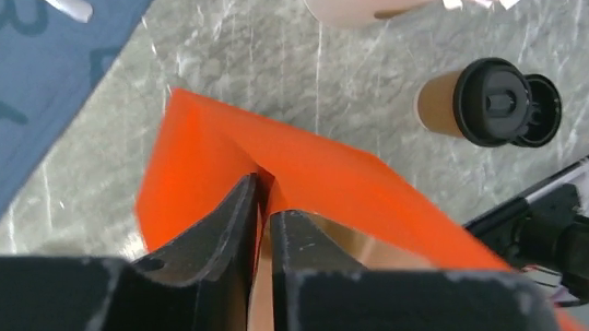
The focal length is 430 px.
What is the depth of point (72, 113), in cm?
37.7
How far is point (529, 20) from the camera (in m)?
0.55
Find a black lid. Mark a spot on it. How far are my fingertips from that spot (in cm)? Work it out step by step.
Where the fingertips would meet: pixel (264, 185), depth ≈ 14.9 cm
Black lid: pixel (491, 96), depth ≈ 40.5 cm
Forward = object depth − fingertip depth = 40.5 − 14.9 = 25.6 cm
Right of the fingertips ≈ 20.5 cm
Down from the fingertips ≈ -5.4 cm
Straight-line distance = √(forward² + right² + down²) = √(25.6² + 20.5² + (-5.4)²) = 33.2 cm
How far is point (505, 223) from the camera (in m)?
0.54
